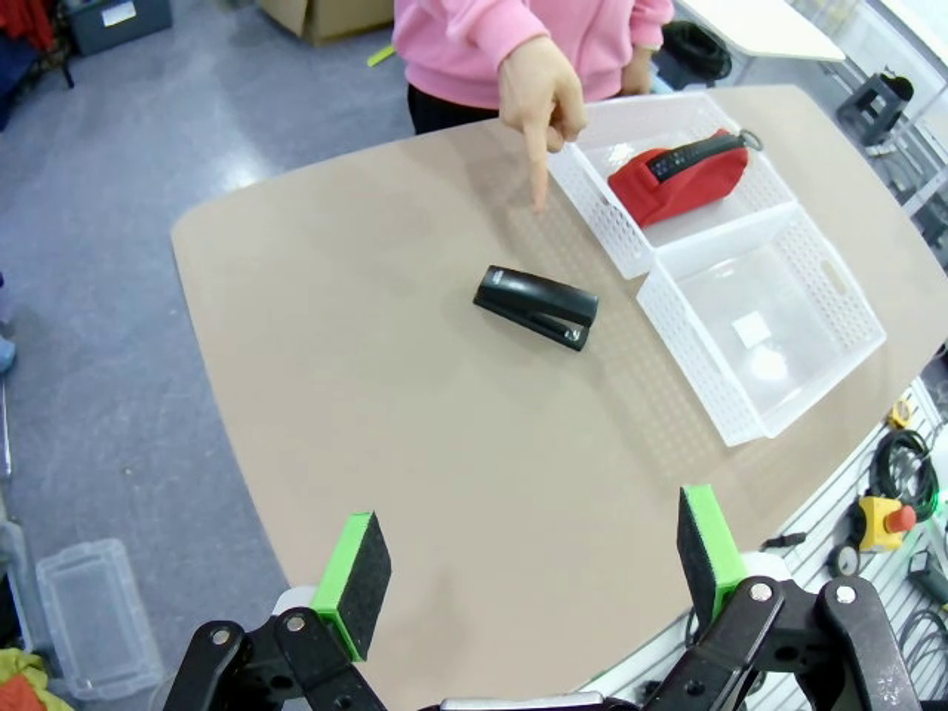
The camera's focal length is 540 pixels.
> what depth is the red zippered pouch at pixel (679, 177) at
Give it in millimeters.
538 millimeters
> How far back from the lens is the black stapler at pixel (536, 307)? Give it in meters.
0.500 meters
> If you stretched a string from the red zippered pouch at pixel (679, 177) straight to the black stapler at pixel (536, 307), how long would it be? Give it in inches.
9.0 inches
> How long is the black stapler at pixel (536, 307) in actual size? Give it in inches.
4.4 inches
